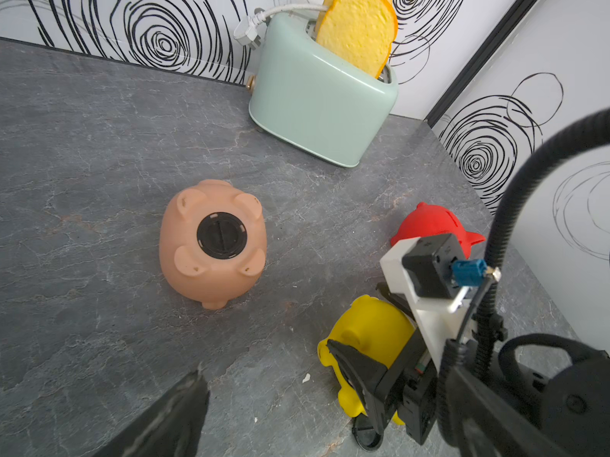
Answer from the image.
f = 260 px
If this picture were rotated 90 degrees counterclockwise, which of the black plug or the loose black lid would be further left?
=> the black plug
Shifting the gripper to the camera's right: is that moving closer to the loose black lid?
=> yes
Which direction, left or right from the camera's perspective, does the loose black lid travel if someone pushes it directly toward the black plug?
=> left
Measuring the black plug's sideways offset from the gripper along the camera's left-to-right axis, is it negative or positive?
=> negative
